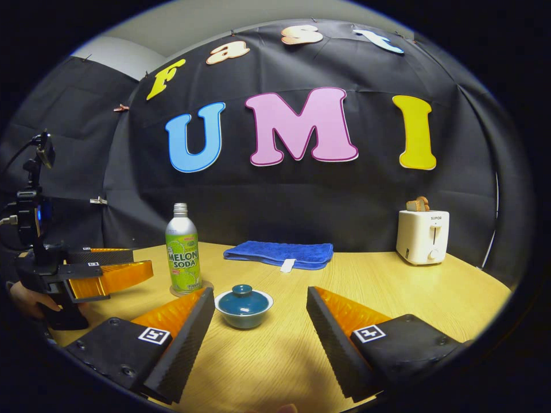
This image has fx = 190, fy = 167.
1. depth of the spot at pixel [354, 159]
The camera sees the spot at pixel [354, 159] at a depth of 0.546 m.
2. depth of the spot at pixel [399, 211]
The camera sees the spot at pixel [399, 211] at a depth of 0.527 m.
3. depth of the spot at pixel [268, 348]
The camera sees the spot at pixel [268, 348] at a depth of 0.166 m.
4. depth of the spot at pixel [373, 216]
The camera sees the spot at pixel [373, 216] at a depth of 0.565 m.
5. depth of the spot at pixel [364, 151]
The camera sees the spot at pixel [364, 151] at a depth of 0.528 m.
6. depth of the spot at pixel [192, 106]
The camera sees the spot at pixel [192, 106] at a depth of 0.712 m.
